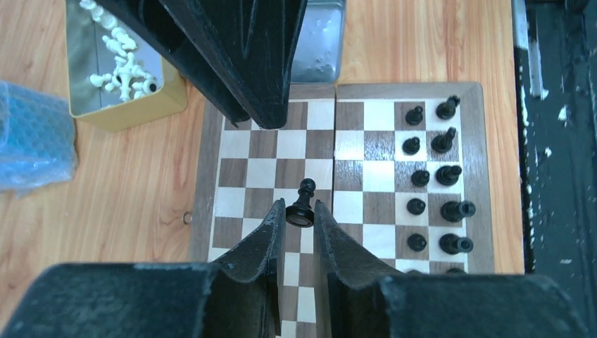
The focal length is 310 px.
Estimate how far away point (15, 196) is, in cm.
37.7
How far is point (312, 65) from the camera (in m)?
0.351
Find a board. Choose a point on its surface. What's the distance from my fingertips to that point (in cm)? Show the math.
Where the fingertips would meet: pixel (301, 207), depth ~ 14.9 cm
Board: pixel (336, 146), depth ~ 30.6 cm
Forward = object depth - fingertip depth = 30.6 - 14.9 = 15.7 cm
Right of the fingertips ~ 3.4 cm
Down from the fingertips ~ -4.3 cm
Distance = sqrt(forward**2 + right**2 + down**2) = sqrt(15.7**2 + 3.4**2 + (-4.3)**2) = 16.6 cm
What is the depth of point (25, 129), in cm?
32.3
